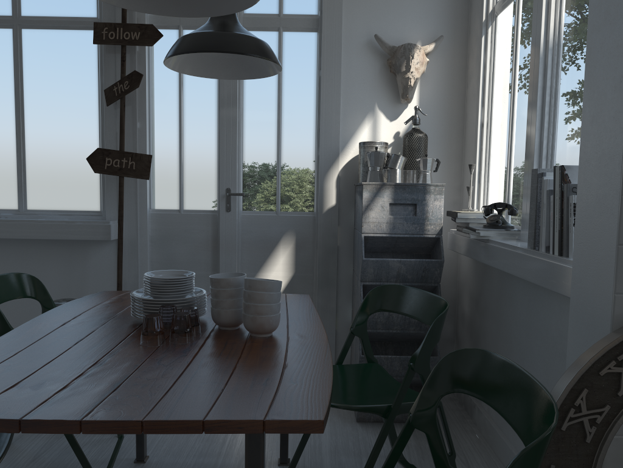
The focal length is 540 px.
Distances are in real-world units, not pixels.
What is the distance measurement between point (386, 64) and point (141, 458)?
2.99 metres

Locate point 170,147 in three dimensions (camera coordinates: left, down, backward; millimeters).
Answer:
(1043, -707, -3977)

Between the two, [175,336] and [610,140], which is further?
[175,336]

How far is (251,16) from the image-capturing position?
3878 mm

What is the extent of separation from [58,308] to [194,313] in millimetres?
6605

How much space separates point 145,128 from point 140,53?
0.53 meters

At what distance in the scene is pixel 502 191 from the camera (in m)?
3.28

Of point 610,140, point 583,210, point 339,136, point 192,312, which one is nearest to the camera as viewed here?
point 610,140

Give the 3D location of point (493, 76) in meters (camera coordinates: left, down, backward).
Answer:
(-1.17, -1.08, -3.48)

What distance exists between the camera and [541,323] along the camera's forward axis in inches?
101

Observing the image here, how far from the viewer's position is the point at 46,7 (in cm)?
389

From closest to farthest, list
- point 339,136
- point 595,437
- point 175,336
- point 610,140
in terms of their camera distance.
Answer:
point 595,437, point 610,140, point 339,136, point 175,336

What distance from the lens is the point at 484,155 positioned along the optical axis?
11.6 feet

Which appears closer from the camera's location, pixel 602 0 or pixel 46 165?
pixel 602 0

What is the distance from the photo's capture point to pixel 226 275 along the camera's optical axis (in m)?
2.16

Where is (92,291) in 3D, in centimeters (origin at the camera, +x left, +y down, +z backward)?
(163, 35, -401)

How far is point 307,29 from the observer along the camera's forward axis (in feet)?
12.8

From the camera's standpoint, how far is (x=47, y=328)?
2025 millimetres

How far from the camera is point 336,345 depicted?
405 cm

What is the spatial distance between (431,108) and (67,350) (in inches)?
118

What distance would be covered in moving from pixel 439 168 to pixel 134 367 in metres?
2.89

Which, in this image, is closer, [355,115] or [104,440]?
[104,440]

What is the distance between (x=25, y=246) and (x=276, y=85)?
2.20 meters
